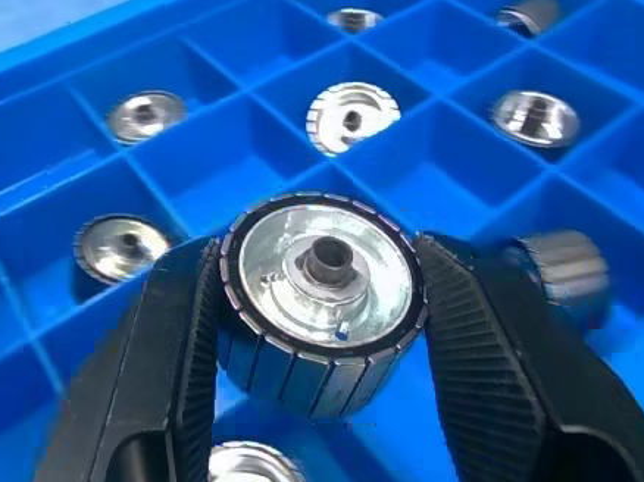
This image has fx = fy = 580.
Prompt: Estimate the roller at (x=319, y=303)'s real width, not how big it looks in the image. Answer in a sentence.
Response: The roller at (x=319, y=303) is roughly 3.1cm across.

